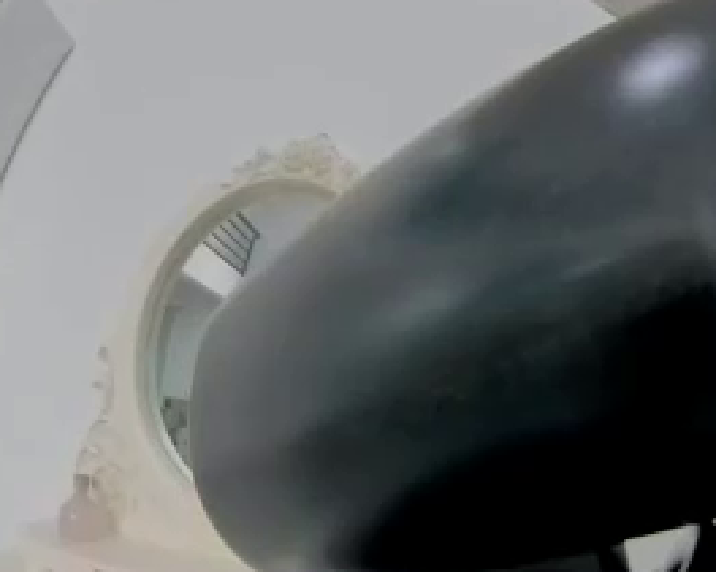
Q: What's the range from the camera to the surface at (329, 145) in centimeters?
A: 81.3 cm
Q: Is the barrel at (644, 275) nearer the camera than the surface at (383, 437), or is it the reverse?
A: the barrel at (644, 275)
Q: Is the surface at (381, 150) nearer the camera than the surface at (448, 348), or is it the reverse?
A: the surface at (448, 348)
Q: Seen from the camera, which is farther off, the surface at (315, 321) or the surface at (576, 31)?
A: the surface at (576, 31)
